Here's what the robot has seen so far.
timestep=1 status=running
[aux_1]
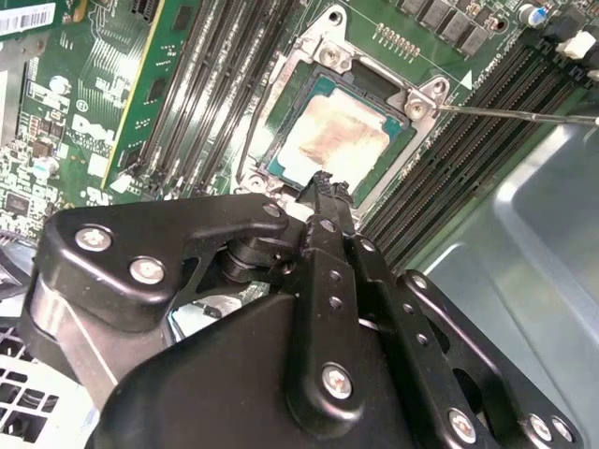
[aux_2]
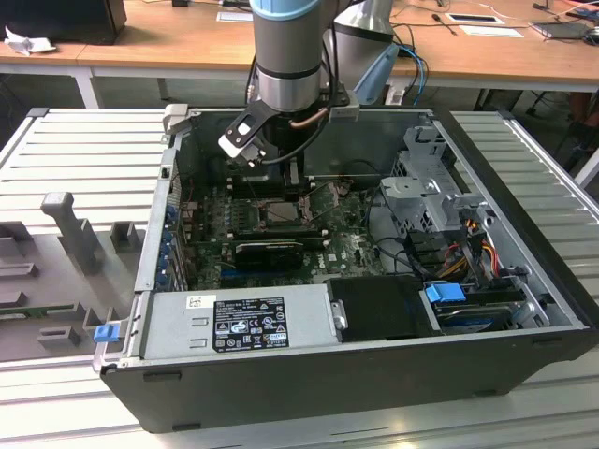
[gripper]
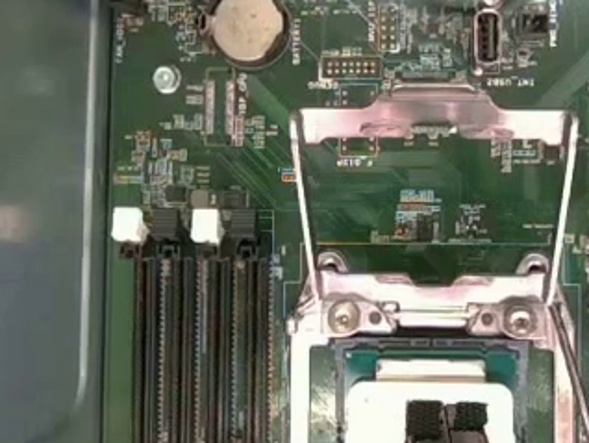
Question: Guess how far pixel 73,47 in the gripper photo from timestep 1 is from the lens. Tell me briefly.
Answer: Roughly 7.8 inches.

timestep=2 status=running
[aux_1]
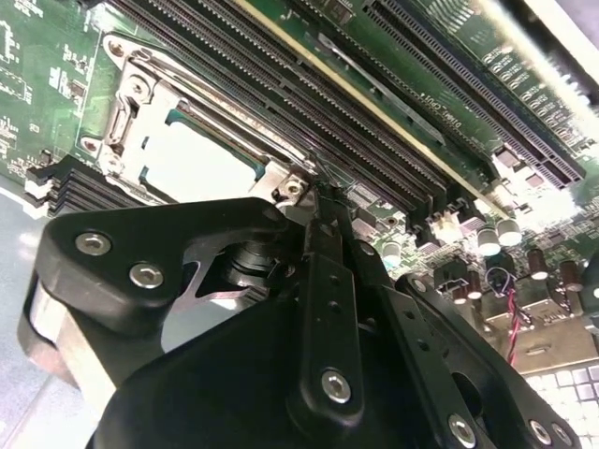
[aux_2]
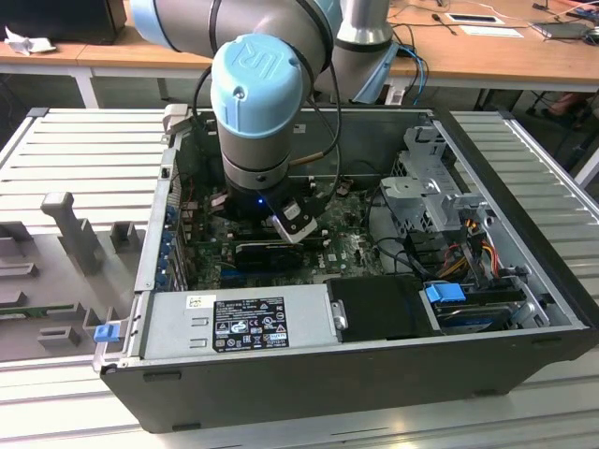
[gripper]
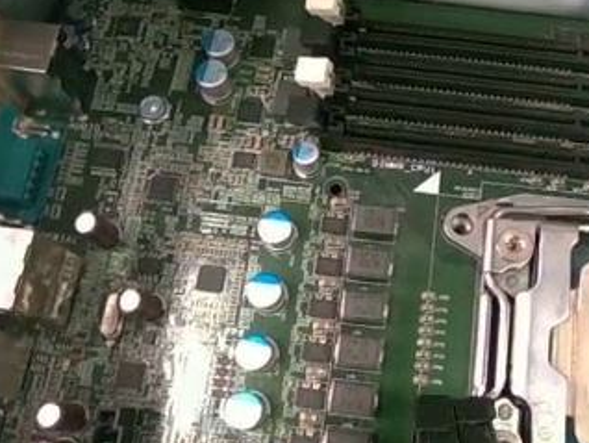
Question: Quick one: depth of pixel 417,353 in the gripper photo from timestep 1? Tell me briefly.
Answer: About 7.7 inches.

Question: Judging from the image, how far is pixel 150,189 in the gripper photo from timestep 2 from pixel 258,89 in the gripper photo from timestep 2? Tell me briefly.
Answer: My estimate is 1.5 inches.

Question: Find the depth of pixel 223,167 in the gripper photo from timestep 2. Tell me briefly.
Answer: Roughly 7.5 inches.

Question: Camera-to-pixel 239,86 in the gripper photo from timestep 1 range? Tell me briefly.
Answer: About 8.1 inches.

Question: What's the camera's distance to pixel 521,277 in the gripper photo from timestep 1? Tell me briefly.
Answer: Approximately 7.4 inches.

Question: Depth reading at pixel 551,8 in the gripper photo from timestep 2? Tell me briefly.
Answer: The camera is 7.5 inches from pixel 551,8 in the gripper photo from timestep 2.

